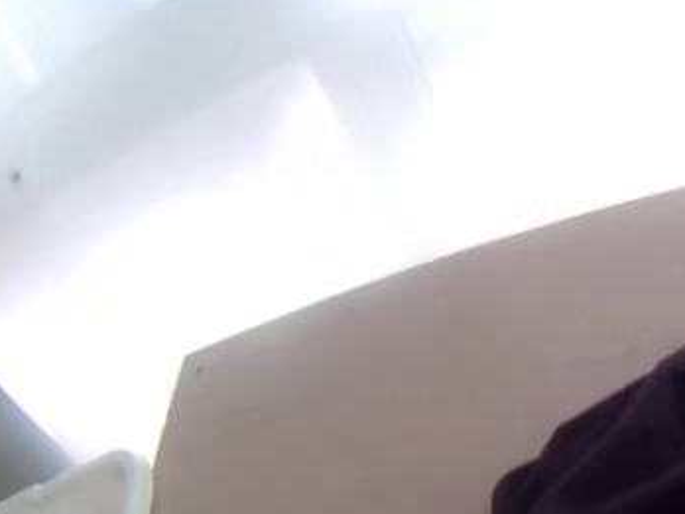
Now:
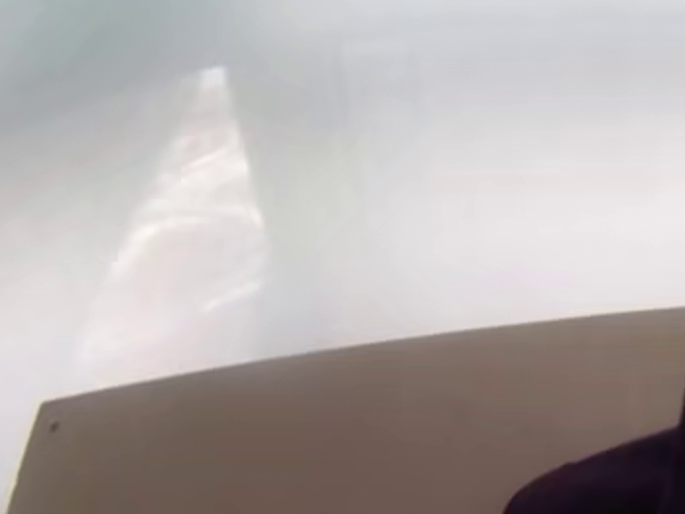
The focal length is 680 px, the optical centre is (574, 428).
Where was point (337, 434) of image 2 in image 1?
[452, 322]
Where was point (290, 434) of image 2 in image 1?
[410, 331]
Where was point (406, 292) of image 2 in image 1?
[505, 223]
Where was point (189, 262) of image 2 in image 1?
[303, 229]
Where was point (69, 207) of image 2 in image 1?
[185, 199]
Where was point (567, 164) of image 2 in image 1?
[625, 78]
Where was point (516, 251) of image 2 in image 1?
[598, 166]
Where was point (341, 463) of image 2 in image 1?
[457, 342]
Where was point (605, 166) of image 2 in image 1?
[659, 74]
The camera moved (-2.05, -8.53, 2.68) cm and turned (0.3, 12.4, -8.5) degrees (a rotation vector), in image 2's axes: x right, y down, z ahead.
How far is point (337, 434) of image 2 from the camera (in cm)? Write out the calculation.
Same point in image 1: (452, 322)
Lens distortion: too large to triangulate
Depth ≈ 36.7 cm
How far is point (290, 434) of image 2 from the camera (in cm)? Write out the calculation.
Same point in image 1: (410, 331)
Lens distortion: too large to triangulate
Depth ≈ 36.6 cm
